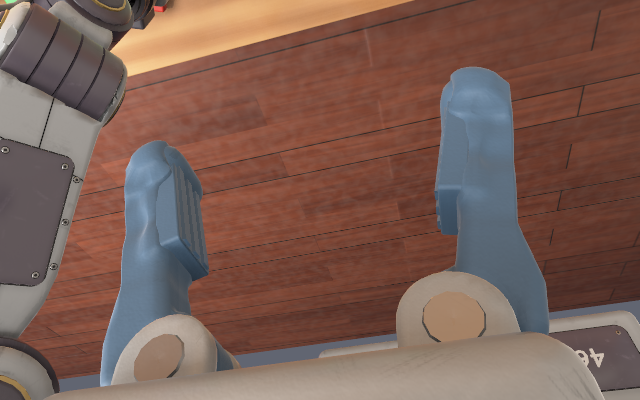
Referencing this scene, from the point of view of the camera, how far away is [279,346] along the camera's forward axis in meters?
2.788

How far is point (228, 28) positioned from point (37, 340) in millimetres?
2948

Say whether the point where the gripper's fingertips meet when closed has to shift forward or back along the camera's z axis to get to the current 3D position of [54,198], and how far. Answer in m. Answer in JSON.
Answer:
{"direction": "forward", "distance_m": 0.130}

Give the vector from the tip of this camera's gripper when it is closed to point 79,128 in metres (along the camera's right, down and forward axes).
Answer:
(-0.149, -0.027, 0.142)

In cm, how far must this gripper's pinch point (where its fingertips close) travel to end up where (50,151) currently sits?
20.6

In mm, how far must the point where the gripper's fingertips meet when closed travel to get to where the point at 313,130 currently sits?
1443

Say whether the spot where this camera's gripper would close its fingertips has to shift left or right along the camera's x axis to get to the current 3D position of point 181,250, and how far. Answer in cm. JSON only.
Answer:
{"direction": "left", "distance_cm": 2.9}

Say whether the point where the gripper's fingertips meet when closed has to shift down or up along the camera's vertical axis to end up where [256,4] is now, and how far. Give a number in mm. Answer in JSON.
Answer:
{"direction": "up", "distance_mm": 215}

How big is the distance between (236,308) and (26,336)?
54.77 inches

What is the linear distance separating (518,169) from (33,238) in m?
1.761

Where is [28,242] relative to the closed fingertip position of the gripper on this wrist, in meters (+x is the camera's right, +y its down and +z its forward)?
(-0.165, 0.043, 0.119)

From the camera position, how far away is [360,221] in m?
1.910

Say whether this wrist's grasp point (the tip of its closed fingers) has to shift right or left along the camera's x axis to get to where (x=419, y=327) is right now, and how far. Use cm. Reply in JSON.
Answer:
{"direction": "right", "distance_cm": 1.8}

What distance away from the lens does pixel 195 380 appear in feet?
0.174

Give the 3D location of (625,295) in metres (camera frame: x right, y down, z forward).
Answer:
(1.762, 0.551, 2.409)

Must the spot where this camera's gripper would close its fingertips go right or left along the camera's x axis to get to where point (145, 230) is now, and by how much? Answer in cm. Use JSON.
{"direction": "left", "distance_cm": 3.9}

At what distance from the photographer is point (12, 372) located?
219 millimetres

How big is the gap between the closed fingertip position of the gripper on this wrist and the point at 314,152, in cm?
150.7

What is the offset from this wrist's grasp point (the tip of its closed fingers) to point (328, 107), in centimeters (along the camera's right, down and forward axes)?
(3.3, -30.8, 135.4)

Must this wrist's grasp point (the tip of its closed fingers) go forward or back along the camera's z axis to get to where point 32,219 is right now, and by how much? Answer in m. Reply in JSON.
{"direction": "forward", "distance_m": 0.121}
